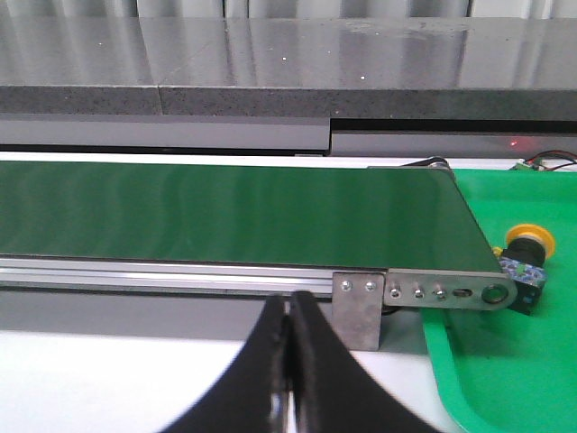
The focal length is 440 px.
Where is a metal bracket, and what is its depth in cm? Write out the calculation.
Pixel: (357, 290)
Endpoints: (333, 310), (381, 311)
Span in the image = √((381 − 333)² + (311 − 310)²) = 48 px
Physical span ≈ 3.2 cm
Depth = focal length × physical span ÷ span in the image = 440 × 3.2 ÷ 48 = 29.3 cm
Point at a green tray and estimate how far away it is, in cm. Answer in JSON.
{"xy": [506, 364], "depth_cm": 30.2}
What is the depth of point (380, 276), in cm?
28.6
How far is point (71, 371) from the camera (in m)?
0.313
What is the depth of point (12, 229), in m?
0.337
